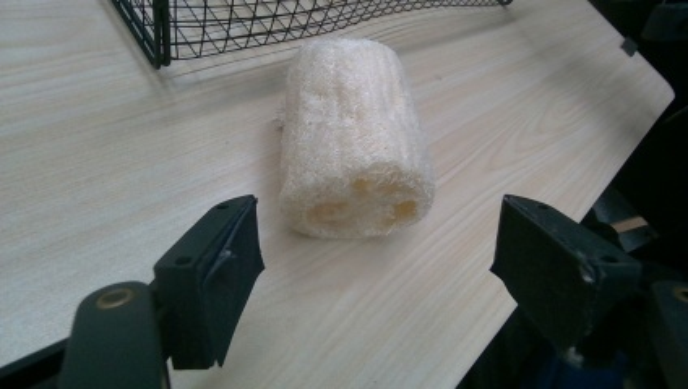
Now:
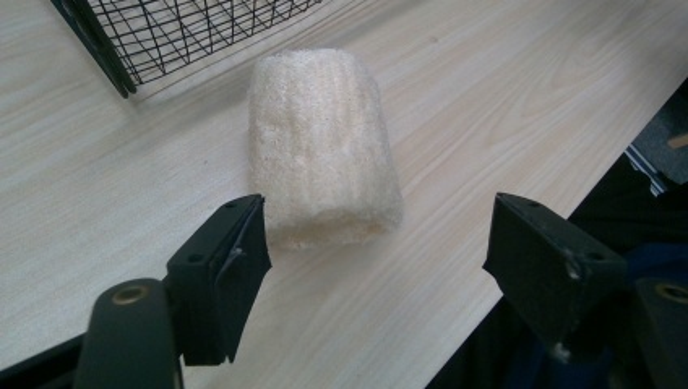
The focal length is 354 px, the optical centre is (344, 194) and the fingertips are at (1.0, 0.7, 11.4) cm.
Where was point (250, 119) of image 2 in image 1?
[288, 97]
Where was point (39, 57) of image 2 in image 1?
[72, 23]
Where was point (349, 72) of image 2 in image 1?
[391, 60]
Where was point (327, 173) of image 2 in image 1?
[378, 132]
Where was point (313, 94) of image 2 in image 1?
[361, 70]
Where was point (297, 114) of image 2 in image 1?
[346, 84]
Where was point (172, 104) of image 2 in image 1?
[199, 86]
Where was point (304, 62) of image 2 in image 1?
[350, 46]
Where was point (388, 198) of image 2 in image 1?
[428, 172]
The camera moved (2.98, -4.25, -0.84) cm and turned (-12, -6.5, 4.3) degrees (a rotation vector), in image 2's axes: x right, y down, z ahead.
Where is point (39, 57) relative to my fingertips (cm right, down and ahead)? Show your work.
Match in image 1: (72, 23)
Lens distortion: small
Corrected for the turn = (72, 23) rotated by (12, 6.5, -4.3) degrees = (88, -39)
Parallax in y = -39 - 57 = -96 px
Pixels from centre = -39 - 194 = -233 px
Depth = (focal length · move down - pixels from centre · move ahead) / parallax = (354 · (-4.25) - (-233) · (-0.84)) / (-96) = (-1504.5 - 195.72) / (-96) = -1700.22 / (-96) = 17.7 cm
Right of the camera ≈ -15.4 cm
Down from the camera ≈ -7.0 cm
From the fingertips = (right, down, depth) - fingertips = (-15.4, -7.0, 17.7) - (1.0, 0.7, 11.4) = (-16.4, -7.7, 6.3) cm
Is that point where the fingertips would close? no
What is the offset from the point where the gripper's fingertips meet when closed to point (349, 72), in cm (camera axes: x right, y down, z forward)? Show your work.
Match in image 1: (391, 60)
Lens distortion: small
Corrected for the turn = (391, 60) rotated by (12, 6.5, -4.3) degrees = (426, -43)
Parallax in y = -43 - 72 = -115 px
Pixels from centre = -43 - 194 = -237 px
Depth = (focal length · move down - pixels from centre · move ahead) / parallax = (354 · (-4.25) - (-237) · (-0.84)) / (-115) = (-1504.5 - 199.08) / (-115) = -1703.58 / (-115) = 14.8 cm
Right of the camera = (x - centre x) · depth / focal length = (349 - 344) · 14.8 / 354 = 0.2 cm
Down from the camera = (y - centre y) · depth / focal length = (72 - 194) · 14.8 / 354 = -5.1 cm
From the fingertips = (right, down, depth) - fingertips = (0.2, -5.1, 14.8) - (1.0, 0.7, 11.4) = (-0.8, -5.8, 3.4) cm
Is that point where the fingertips would close? no
